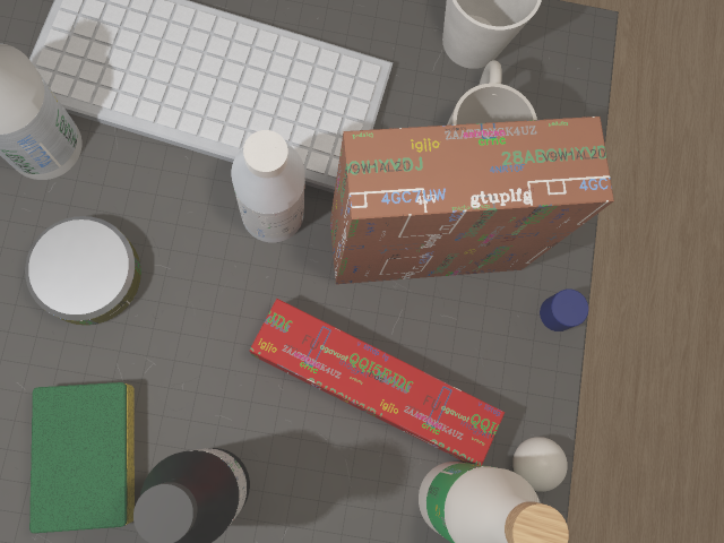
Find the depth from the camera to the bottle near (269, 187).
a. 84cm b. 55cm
b
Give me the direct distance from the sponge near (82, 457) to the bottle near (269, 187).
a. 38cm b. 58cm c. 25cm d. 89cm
c
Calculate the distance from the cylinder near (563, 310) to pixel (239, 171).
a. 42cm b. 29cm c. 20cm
b
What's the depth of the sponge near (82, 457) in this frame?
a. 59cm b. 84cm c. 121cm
a
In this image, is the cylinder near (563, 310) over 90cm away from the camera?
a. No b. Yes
a
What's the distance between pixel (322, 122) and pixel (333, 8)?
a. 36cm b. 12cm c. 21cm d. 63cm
b
